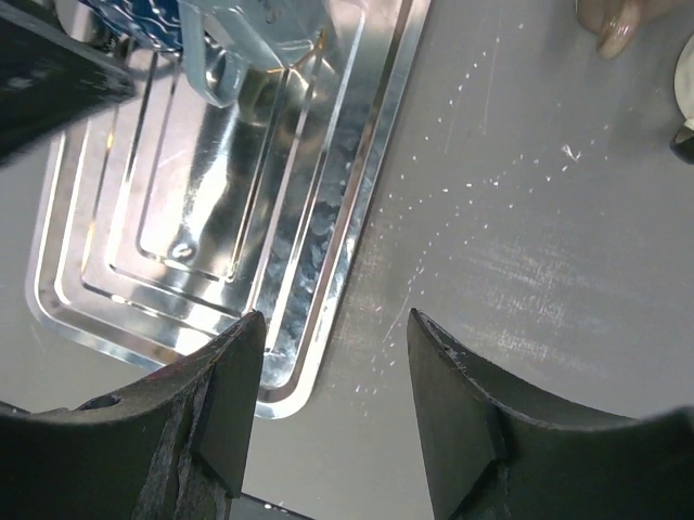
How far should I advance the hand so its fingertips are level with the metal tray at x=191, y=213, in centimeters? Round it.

16

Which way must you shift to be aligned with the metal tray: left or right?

left

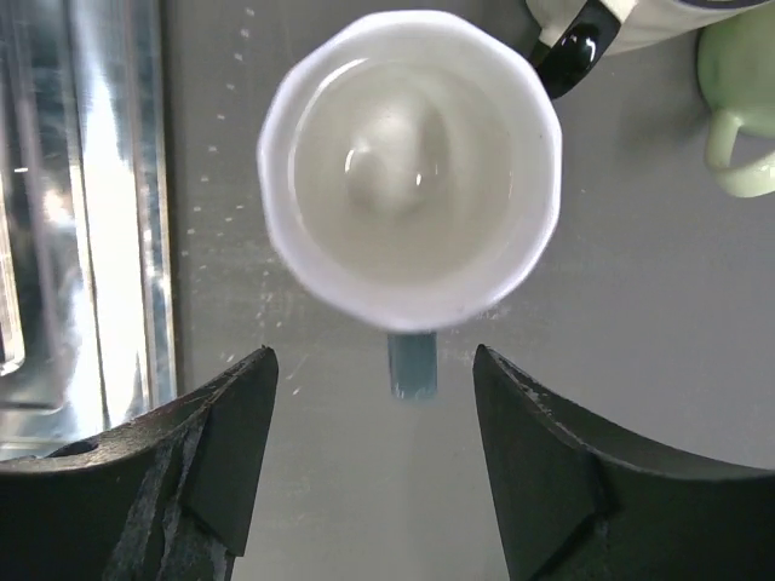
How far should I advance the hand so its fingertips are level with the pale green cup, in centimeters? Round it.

12

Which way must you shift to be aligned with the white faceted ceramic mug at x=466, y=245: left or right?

right

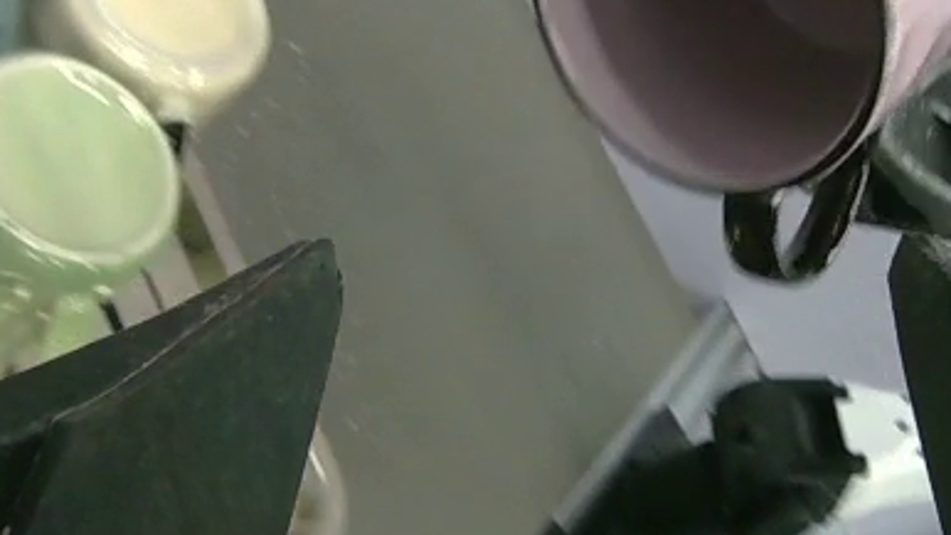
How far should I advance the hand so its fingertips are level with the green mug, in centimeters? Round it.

8

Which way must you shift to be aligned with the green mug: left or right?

left

